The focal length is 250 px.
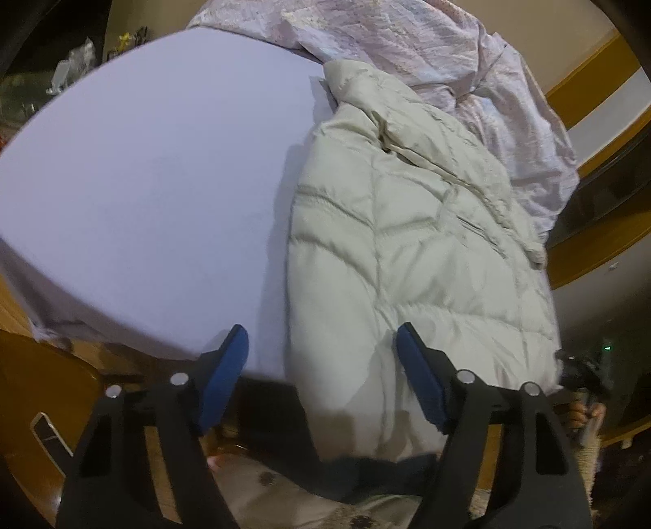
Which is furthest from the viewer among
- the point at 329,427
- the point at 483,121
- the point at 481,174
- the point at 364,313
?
the point at 483,121

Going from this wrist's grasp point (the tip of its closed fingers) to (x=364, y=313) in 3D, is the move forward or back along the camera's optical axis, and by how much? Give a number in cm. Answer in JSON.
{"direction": "back", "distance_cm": 2.1}

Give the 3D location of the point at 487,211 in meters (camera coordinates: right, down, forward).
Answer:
(0.210, -0.069, 0.268)

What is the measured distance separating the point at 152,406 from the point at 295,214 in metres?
0.124

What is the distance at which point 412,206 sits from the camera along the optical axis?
0.516 feet

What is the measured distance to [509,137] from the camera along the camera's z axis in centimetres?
44.6

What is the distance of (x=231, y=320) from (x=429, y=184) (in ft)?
0.606

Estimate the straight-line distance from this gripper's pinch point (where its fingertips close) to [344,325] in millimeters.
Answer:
28

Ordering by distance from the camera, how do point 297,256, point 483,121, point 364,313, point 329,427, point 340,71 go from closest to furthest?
1. point 329,427
2. point 364,313
3. point 297,256
4. point 340,71
5. point 483,121

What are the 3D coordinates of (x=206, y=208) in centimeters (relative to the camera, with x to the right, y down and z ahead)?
(-7.3, -3.5, 14.0)

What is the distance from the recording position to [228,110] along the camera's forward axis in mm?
189

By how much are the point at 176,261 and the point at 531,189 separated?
0.826 meters

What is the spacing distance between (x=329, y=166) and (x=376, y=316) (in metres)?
0.100

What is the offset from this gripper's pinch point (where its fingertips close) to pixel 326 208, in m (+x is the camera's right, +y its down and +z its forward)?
(0.002, -0.067, 0.007)

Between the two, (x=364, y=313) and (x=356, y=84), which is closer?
(x=364, y=313)

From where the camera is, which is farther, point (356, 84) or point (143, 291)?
point (356, 84)

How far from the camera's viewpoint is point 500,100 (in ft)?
1.299

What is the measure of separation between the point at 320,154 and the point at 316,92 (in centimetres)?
20.0

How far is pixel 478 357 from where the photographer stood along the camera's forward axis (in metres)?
0.125

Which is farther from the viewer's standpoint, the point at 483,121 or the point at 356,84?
the point at 483,121

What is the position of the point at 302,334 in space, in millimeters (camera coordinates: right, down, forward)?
(-10, 31, 107)

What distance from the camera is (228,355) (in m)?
0.088

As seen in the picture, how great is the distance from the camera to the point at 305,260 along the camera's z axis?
12.7cm

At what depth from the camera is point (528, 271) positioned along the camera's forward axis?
35.1 centimetres

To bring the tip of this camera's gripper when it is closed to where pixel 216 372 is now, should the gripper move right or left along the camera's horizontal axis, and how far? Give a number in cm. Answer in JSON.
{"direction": "left", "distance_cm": 3.8}

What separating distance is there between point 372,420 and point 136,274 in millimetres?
132

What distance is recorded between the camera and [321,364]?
0.316 feet
